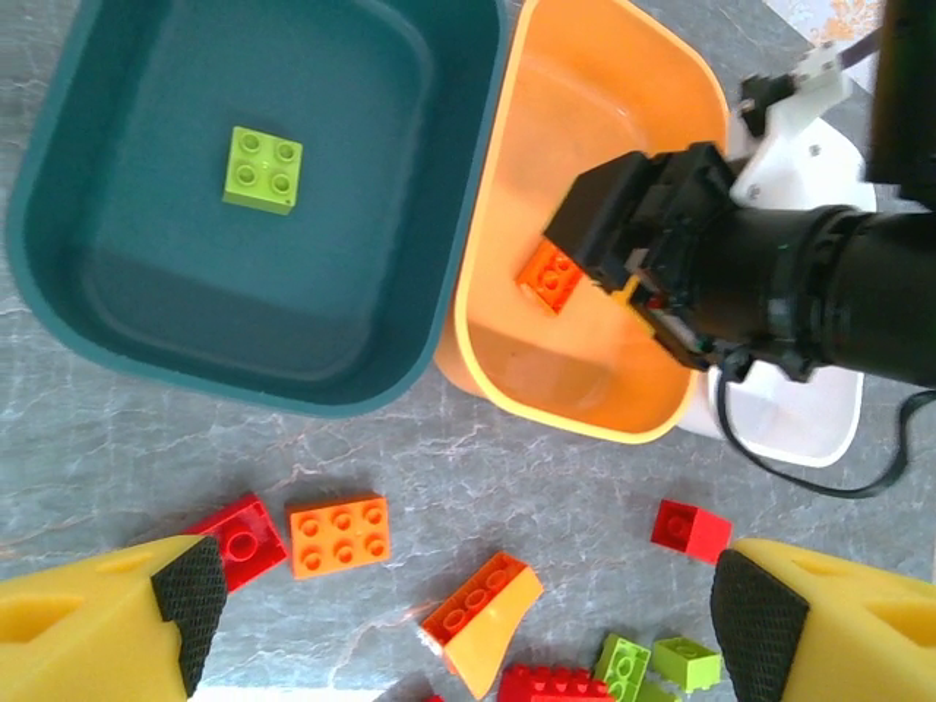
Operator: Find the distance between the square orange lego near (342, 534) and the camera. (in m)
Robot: Somewhere near 0.283 m.
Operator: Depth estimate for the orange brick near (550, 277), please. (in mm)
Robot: Estimated at 356 mm.
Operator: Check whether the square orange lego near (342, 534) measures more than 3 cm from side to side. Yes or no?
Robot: yes
